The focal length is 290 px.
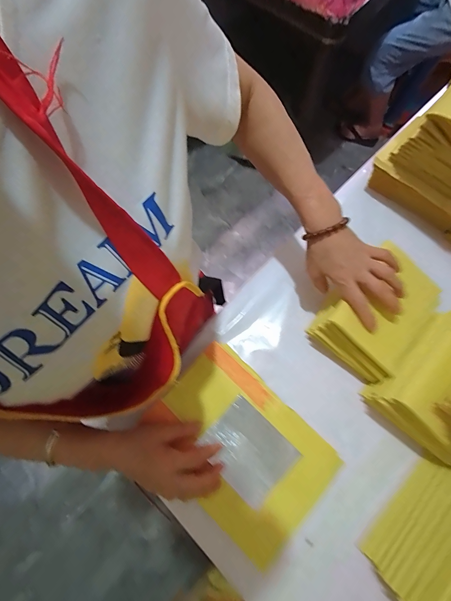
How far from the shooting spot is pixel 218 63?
0.842 feet

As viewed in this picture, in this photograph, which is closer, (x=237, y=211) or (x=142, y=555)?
(x=142, y=555)

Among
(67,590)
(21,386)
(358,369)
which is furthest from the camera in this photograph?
(67,590)

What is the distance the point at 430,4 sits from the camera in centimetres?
120.2

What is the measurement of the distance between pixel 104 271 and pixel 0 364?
0.262 ft

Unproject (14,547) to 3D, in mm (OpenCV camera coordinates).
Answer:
(-853, 997, 1165)

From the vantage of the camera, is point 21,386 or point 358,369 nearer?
point 21,386

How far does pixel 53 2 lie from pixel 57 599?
66.47 inches

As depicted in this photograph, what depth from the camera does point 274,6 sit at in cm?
103.3

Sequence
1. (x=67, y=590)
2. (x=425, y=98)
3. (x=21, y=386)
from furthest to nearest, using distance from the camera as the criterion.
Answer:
(x=425, y=98)
(x=67, y=590)
(x=21, y=386)

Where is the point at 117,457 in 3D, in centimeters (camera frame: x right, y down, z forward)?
(-12.1, 17.6, 32.4)

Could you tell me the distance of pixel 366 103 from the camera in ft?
4.735

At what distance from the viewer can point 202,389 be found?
0.394 meters

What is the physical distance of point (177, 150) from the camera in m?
0.213

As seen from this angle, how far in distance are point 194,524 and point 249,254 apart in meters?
1.234

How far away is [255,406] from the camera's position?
1.240 feet

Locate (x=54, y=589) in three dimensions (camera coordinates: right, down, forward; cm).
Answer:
(-65.8, 111.3, 110.9)

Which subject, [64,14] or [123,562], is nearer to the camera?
[64,14]

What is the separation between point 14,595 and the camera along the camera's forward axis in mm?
1096

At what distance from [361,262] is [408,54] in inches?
56.98

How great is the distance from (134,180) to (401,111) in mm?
1937

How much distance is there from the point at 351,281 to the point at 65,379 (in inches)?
12.85

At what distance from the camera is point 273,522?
1.130ft
